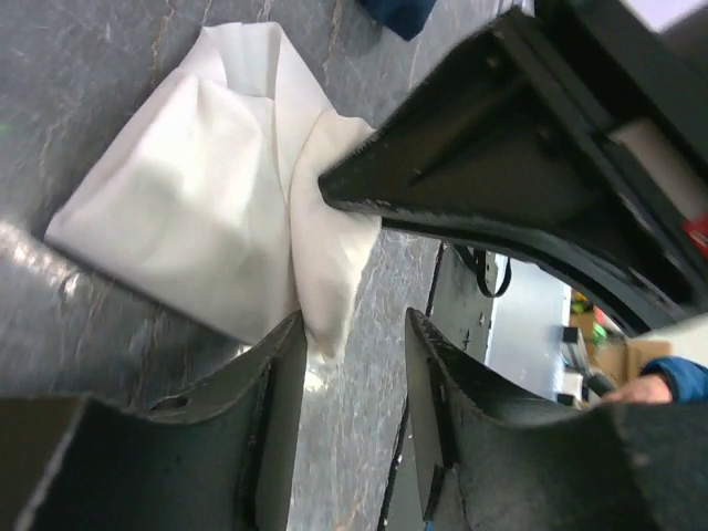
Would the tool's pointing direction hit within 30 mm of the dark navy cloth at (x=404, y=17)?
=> nope
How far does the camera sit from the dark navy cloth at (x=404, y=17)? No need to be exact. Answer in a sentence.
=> From the lens, the dark navy cloth at (x=404, y=17) is about 207 mm away.
